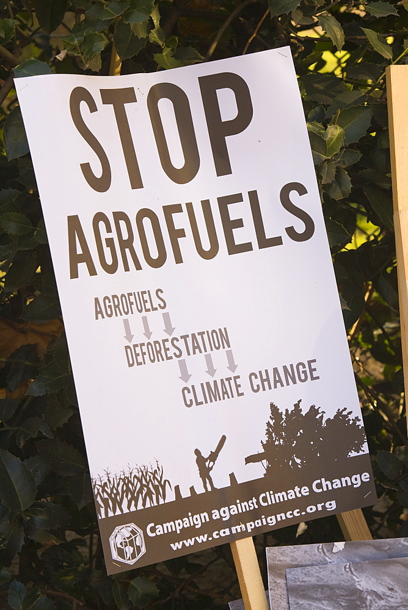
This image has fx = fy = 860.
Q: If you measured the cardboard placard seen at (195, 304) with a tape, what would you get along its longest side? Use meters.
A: 0.74
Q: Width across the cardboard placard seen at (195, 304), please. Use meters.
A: 0.42
